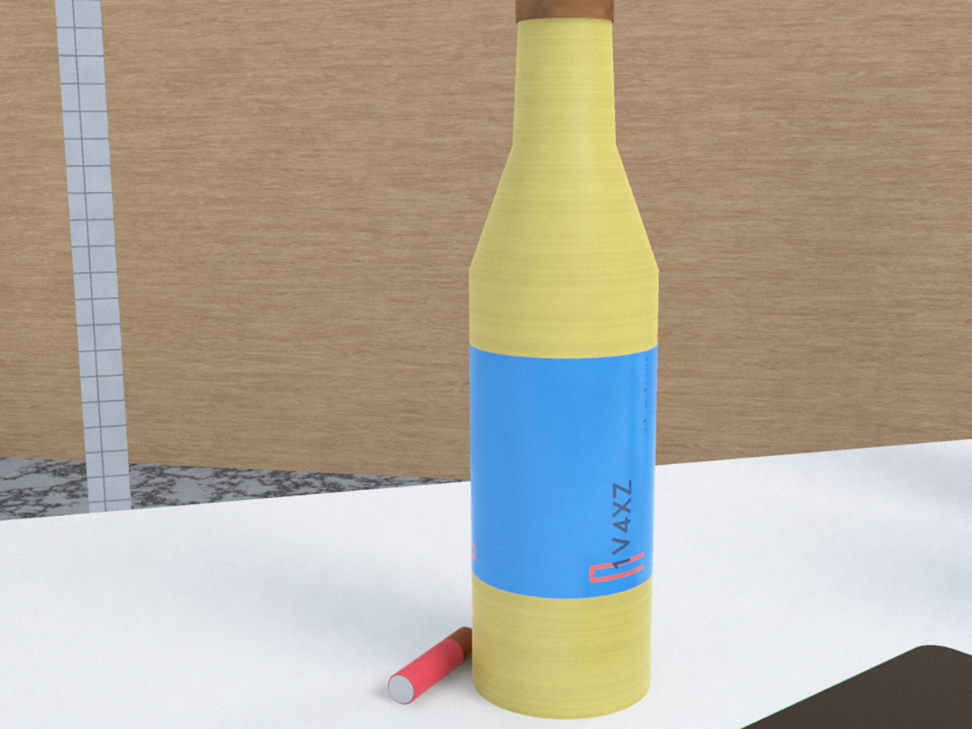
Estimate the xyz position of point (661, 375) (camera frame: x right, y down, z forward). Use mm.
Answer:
(477, 30, 3335)

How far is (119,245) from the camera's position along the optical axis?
357.2 centimetres

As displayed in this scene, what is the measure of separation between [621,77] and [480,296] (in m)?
2.95

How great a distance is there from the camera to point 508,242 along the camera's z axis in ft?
1.21

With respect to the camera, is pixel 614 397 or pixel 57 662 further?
pixel 57 662

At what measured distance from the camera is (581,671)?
1.253 ft

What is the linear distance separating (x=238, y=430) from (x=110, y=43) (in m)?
1.16

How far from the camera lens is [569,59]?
14.27 inches

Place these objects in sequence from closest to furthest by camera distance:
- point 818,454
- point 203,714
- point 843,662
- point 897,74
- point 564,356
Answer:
point 564,356 → point 203,714 → point 843,662 → point 818,454 → point 897,74

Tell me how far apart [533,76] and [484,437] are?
111 millimetres

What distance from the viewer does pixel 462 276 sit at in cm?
339.2

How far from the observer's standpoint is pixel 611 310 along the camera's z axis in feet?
1.19

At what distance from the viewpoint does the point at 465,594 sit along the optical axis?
49.0 cm

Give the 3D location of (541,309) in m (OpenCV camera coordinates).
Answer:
(0.016, -0.016, 0.362)

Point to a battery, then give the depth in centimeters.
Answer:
(431, 667), 40.3 centimeters

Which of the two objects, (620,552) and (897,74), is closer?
(620,552)

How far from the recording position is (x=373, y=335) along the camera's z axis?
3.47 m

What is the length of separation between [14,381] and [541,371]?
3651 mm
